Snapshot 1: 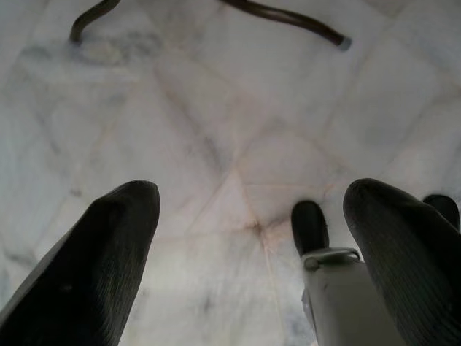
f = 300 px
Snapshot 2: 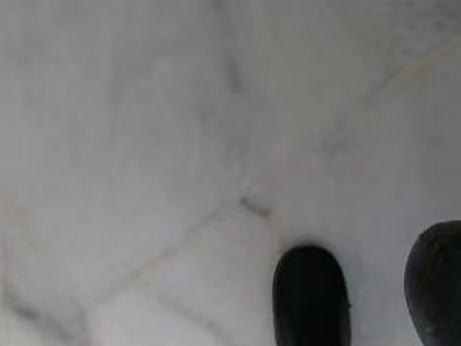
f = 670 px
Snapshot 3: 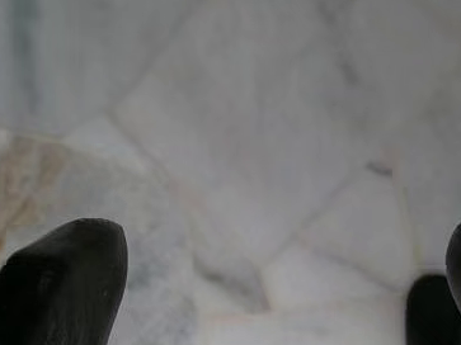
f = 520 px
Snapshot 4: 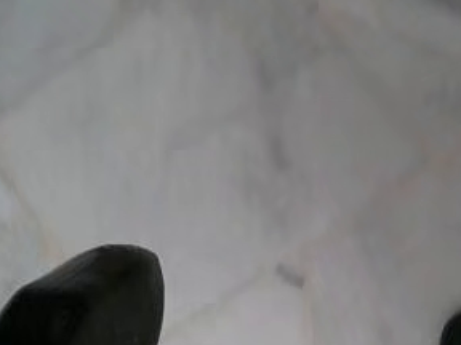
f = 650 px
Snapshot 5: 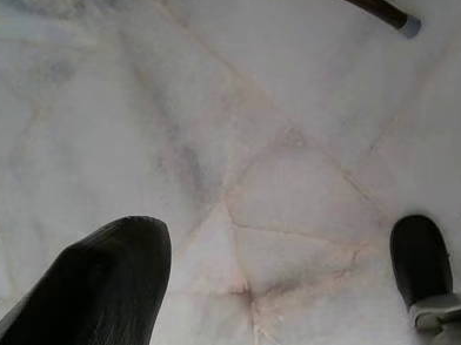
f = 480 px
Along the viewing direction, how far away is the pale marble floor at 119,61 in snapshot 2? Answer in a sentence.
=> It's 68.1 centimeters away.
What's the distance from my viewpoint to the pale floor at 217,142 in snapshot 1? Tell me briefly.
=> 68.1 centimeters from the camera.
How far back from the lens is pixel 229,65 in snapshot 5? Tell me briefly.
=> Looks like 71.0 centimeters.
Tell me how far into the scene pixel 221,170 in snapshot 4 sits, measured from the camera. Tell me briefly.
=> Maybe 70.9 centimeters.
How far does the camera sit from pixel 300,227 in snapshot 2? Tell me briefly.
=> Around 66.6 centimeters.
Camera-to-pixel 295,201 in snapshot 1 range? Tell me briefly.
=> Looks like 64.9 centimeters.
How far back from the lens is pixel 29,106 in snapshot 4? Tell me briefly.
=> About 79.2 centimeters from the camera.
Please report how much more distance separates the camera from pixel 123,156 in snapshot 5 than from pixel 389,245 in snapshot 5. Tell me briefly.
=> Looks like 12.7 centimeters.
